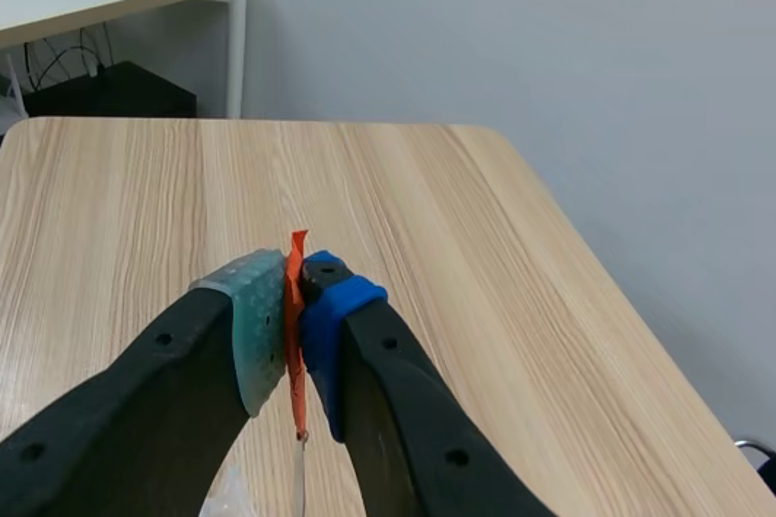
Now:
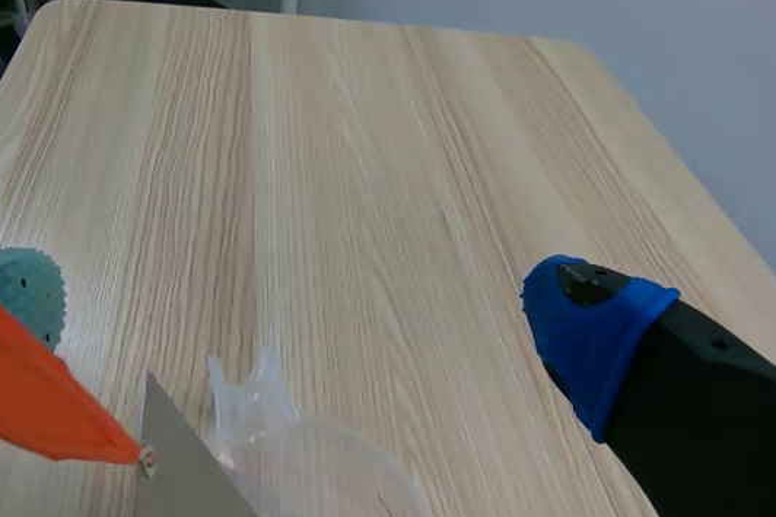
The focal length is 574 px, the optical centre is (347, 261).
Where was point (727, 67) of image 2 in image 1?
[624, 138]
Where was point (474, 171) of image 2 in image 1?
[404, 265]
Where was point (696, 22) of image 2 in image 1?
[595, 100]
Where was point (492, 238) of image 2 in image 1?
[420, 328]
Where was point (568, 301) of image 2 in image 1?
on the gripper
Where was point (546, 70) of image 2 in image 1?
[465, 159]
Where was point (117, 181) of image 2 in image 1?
[92, 301]
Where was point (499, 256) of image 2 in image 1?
[426, 344]
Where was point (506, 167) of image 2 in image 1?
[431, 258]
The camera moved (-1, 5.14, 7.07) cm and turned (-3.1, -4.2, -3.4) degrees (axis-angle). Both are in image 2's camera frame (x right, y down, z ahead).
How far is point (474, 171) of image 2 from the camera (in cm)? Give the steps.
In image 1: (404, 265)
Lens distortion: small
Corrected for the turn = (404, 265) rotated by (3.1, 4.2, 3.4) degrees = (448, 238)
Disparity in y = 238 - 171 = 67 px
Pixels from centre = 238 - 261 = -23 px
Depth = (focal length × move down - pixels from centre × move ahead) / disparity = (574 × 5.14 - (-23) × 7.07) / 67 = (2950.36 - (-162.61)) / 67 = 3112.97 / 67 = 46.5 cm
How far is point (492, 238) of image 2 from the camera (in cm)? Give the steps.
In image 1: (420, 328)
Lens distortion: small
Corrected for the turn = (420, 328) rotated by (3.1, 4.2, 3.4) degrees = (460, 303)
Disparity in y = 303 - 238 = 65 px
Pixels from centre = 303 - 261 = 42 px
Depth = (focal length × move down - pixels from centre × move ahead) / disparity = (574 × 5.14 - 42 × 7.07) / 65 = (2950.36 - 296.94) / 65 = 2653.42 / 65 = 40.8 cm
